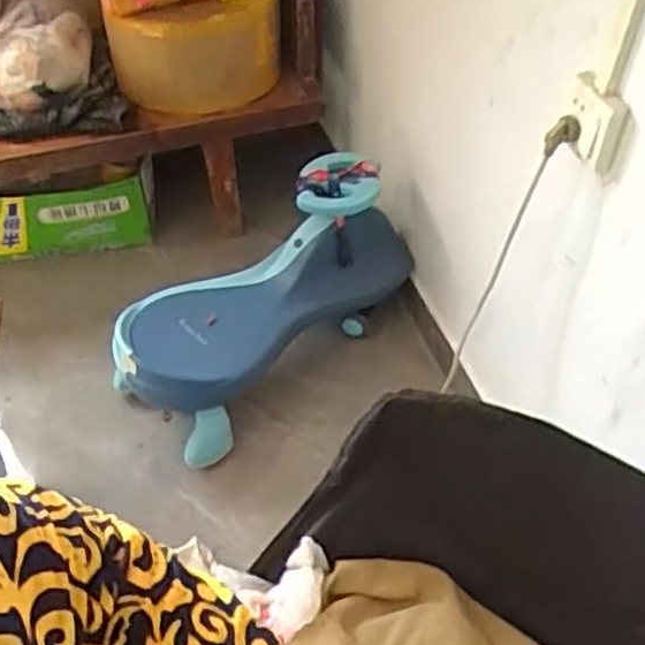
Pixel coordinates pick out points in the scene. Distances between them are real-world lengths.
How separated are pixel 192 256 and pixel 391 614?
131.7 centimetres

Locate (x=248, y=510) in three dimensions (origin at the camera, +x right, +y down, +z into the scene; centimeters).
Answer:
(-14.9, 37.5, 157.7)

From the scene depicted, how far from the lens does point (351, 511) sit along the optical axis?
102.5 centimetres

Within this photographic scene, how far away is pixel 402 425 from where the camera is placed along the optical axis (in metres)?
0.91

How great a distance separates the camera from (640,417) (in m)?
1.12

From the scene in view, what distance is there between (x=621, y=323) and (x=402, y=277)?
2.181 feet

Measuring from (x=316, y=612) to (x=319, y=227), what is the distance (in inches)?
35.40

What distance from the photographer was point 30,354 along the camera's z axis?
1.75 m

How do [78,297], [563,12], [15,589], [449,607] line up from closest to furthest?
[15,589] < [449,607] < [563,12] < [78,297]

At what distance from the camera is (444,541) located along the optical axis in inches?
39.70

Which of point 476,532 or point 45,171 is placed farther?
point 45,171

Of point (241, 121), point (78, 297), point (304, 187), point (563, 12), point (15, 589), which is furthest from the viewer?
point (78, 297)

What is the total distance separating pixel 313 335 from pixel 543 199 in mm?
798

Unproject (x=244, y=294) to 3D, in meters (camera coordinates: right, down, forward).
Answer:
(-0.161, -0.059, 1.627)

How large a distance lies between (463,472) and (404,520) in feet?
0.44

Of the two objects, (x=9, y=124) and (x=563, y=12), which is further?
(x=9, y=124)

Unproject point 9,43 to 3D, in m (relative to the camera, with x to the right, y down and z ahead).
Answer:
(-0.659, -0.590, 1.619)

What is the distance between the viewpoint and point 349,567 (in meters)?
0.93

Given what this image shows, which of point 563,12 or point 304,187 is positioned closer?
point 563,12

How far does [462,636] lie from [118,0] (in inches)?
51.83

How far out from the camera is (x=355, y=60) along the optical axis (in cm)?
178.6

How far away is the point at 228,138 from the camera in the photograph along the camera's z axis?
176.6 cm

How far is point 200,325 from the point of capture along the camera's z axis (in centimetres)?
153.3
